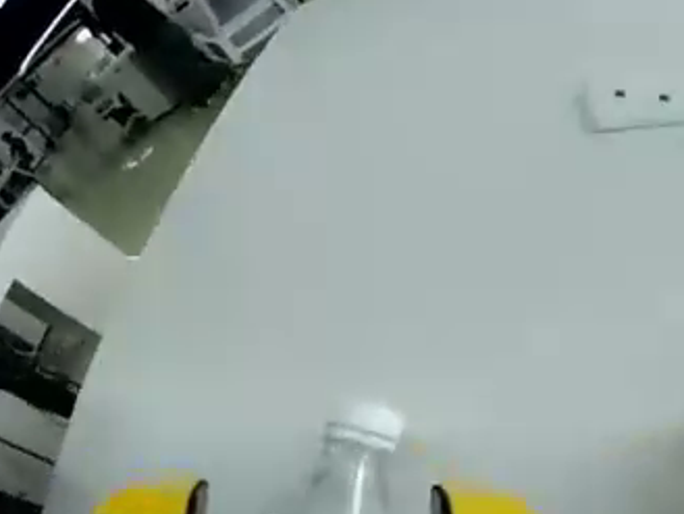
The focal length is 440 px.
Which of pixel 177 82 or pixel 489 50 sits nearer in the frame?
pixel 489 50

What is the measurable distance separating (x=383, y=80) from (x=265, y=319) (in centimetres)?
26.9

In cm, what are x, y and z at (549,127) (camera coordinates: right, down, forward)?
(14.2, -9.0, 26.6)

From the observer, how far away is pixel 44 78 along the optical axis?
402.6 centimetres

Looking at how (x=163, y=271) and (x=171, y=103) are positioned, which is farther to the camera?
(x=171, y=103)

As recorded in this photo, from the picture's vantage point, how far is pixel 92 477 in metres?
0.283

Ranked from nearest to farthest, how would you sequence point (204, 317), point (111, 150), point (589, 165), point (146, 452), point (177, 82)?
point (589, 165), point (146, 452), point (204, 317), point (177, 82), point (111, 150)

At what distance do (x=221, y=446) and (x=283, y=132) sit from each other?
0.326 meters

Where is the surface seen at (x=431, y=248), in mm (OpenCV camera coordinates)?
(53, -5, 257)

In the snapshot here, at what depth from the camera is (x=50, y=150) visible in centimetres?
444.3

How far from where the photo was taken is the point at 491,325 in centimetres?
20.8

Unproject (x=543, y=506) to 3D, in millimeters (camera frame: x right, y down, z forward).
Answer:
(85, 99, 143)

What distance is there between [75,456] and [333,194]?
1.074 ft

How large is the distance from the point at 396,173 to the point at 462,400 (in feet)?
0.585

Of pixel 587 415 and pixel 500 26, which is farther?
pixel 500 26

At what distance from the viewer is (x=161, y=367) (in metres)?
0.320

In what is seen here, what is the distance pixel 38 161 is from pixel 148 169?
2.685 m

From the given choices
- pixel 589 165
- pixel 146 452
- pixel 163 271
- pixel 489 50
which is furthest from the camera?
pixel 163 271

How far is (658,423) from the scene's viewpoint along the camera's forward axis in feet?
0.451

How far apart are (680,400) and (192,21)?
309.3 cm

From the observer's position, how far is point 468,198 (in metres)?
0.266

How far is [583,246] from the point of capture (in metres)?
0.206

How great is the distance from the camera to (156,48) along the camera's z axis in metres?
2.789
